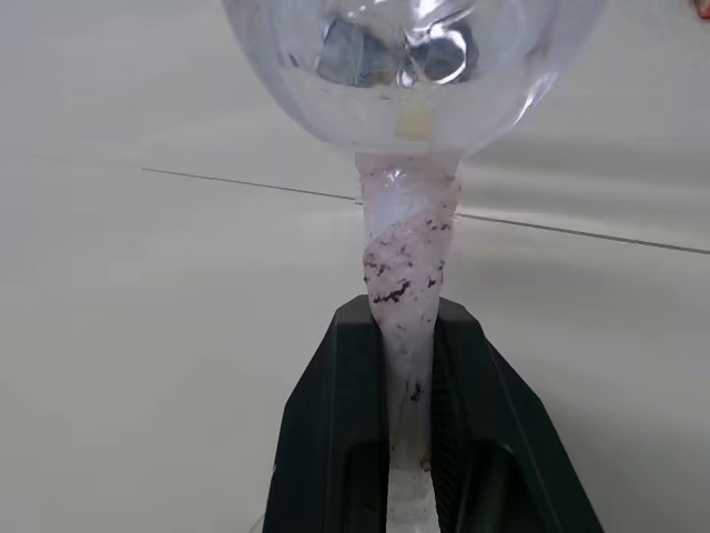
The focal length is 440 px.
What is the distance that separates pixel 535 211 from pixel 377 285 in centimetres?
13.1

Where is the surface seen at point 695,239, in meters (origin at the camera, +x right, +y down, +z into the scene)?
(0.129, -0.012, 0.160)

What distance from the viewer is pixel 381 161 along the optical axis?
0.07 meters

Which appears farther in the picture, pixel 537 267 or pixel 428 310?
pixel 537 267

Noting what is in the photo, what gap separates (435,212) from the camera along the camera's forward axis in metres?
0.07

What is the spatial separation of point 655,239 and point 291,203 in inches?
5.92

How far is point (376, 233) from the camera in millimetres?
73

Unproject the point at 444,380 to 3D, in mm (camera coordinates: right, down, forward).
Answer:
(15, 18, 69)

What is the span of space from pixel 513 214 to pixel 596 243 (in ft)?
0.11

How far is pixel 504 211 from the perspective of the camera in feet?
0.59

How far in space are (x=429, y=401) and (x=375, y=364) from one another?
0.02m

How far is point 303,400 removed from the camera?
63mm

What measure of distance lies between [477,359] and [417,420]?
0.051ft

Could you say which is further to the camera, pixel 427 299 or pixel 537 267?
pixel 537 267

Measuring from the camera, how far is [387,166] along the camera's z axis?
0.235ft

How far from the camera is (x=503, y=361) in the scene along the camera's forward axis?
2.76 inches

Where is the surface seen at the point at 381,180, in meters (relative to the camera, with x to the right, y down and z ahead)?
(0.006, -0.015, 0.072)

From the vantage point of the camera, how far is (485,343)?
7.2 centimetres

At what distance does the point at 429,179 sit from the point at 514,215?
0.392ft

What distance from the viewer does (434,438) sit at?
7.3 cm
